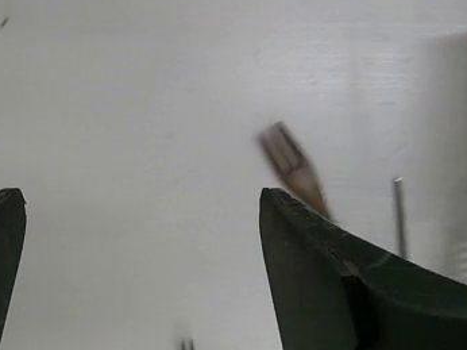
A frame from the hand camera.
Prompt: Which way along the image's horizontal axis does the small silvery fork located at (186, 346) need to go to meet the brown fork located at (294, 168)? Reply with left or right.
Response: right

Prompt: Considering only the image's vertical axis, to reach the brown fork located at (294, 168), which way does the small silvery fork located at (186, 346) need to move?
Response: up

